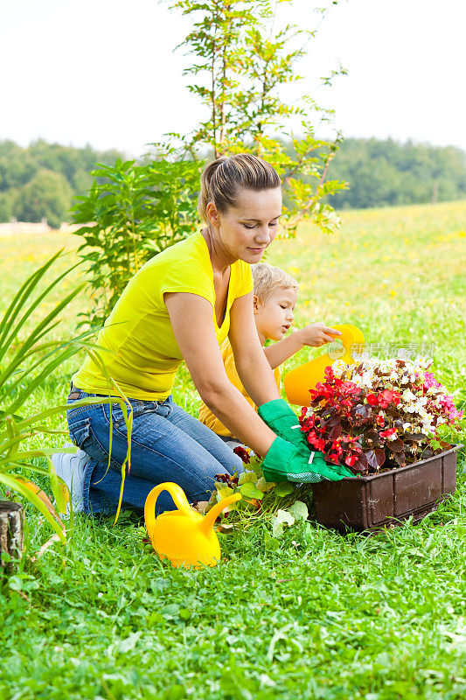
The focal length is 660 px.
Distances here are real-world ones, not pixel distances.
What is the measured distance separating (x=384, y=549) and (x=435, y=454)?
1.40ft

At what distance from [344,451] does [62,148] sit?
5735 cm

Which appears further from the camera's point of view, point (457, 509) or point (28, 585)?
point (457, 509)

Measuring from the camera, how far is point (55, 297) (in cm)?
926

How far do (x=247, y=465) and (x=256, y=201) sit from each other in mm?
920

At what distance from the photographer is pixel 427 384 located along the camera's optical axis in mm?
2385

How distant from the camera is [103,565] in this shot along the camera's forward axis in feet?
6.55

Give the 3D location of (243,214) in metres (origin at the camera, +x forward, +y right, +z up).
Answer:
(2.22, 0.04, 0.45)

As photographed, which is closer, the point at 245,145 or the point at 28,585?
the point at 28,585

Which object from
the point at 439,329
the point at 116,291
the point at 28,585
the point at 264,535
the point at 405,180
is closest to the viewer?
the point at 28,585

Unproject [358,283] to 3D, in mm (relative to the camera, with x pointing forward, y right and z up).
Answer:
(8469, 1613, 846)

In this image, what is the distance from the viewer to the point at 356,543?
83.6 inches

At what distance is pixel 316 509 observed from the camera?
7.46 ft

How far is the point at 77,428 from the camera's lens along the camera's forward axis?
2498 mm

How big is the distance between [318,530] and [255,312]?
1.20m

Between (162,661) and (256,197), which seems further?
(256,197)

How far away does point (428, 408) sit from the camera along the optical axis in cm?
235

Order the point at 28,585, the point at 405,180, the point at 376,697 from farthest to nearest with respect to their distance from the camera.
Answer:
the point at 405,180
the point at 28,585
the point at 376,697

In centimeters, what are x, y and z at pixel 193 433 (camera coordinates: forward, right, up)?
(271, -16, -34)

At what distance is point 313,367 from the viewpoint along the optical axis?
9.06 feet

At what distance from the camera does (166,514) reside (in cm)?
209

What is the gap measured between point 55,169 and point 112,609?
5508 cm

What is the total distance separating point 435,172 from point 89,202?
59776mm
